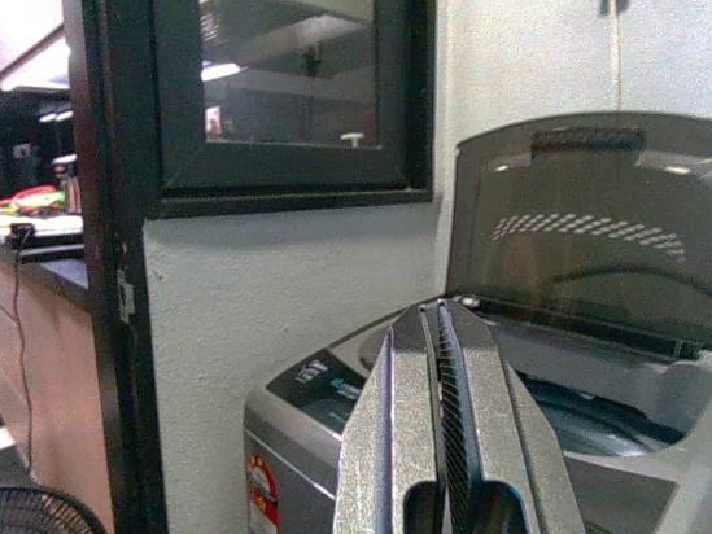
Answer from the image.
<question>Is pixel <464, 415> nearer to the camera than pixel <362, 348>, or the other way round?</question>
<answer>pixel <464, 415></answer>
<question>Distance of pixel <306, 230> from the lens? Roughly is fine.</question>
<answer>0.84 m</answer>
<question>Is pixel <563, 117> set back farther from the camera than pixel <297, 454>?</question>
<answer>yes</answer>
<question>i need the depth for pixel <357, 193>
Roughly is fine.</question>
<answer>0.90 m</answer>
